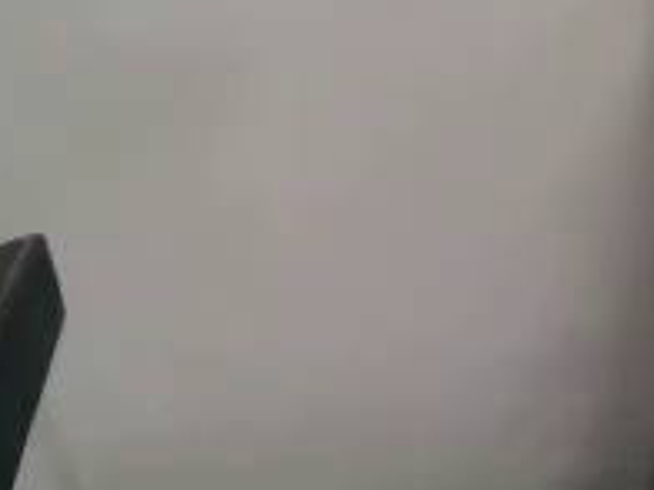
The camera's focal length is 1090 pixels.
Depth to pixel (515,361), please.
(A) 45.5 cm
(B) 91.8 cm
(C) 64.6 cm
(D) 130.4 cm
(C) 64.6 cm
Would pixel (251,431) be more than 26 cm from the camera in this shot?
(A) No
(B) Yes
(B) Yes
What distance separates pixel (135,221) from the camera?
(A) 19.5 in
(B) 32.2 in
(A) 19.5 in
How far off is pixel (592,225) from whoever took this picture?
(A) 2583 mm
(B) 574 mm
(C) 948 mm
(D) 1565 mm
(B) 574 mm
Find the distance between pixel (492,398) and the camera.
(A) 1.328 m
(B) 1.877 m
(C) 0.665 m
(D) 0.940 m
(C) 0.665 m
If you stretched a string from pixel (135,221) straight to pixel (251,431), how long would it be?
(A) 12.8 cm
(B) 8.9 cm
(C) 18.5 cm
(C) 18.5 cm
